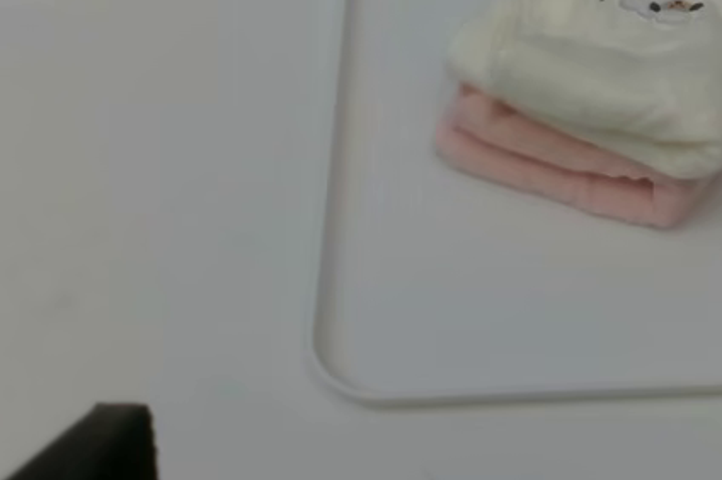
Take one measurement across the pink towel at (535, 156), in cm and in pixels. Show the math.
Actual size ≈ 12.0 cm
Edges: (442, 119), (684, 217)
Size in pixels = √((684 - 442)² + (217 - 119)²) = 261 px
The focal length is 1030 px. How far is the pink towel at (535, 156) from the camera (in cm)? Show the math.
Depth = focal length · actual size / size in pixels = 1030 · 12.0 / 261 = 47.4 cm
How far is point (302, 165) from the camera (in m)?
0.502
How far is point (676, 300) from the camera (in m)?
0.438
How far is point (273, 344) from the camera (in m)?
0.439
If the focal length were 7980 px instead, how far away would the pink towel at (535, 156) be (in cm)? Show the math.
Depth = focal length · actual size / size in pixels = 7980 · 12.0 / 261 = 366.9 cm
